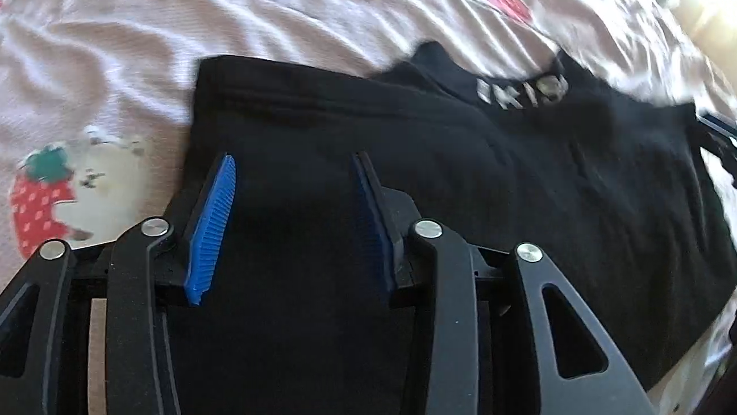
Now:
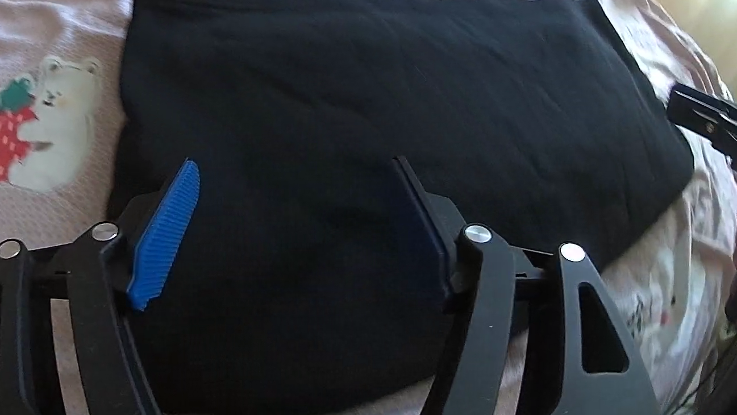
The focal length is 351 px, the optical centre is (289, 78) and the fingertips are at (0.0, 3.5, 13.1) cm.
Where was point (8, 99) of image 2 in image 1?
[43, 168]
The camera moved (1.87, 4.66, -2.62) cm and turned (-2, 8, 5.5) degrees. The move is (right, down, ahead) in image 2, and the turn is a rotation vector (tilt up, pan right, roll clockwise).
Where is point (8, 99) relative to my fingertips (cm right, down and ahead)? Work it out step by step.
Match in image 1: (43, 168)
Lens distortion: too large to triangulate
Estimated depth ≈ 16.6 cm
Right of the camera ≈ -17.5 cm
Down from the camera ≈ 1.4 cm
From the fingertips = (right, down, depth) - fingertips = (-17.5, 1.4, 16.6) - (0.0, 3.5, 13.1) = (-17.5, -2.1, 3.5) cm
Is that point where the fingertips would close? no
